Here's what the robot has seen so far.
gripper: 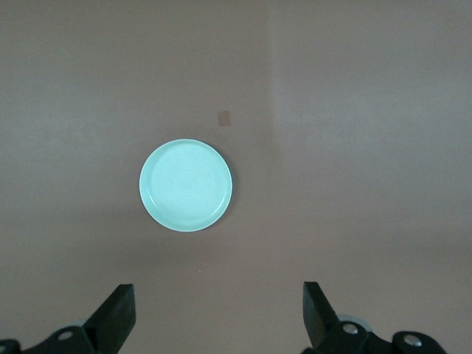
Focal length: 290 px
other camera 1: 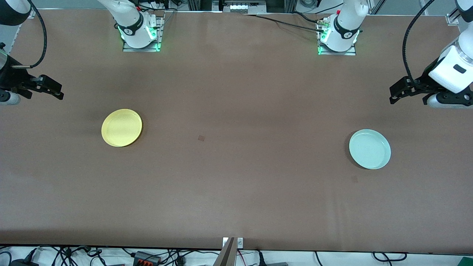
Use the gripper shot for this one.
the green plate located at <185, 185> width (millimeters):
187
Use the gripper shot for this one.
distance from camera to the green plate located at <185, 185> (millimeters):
581
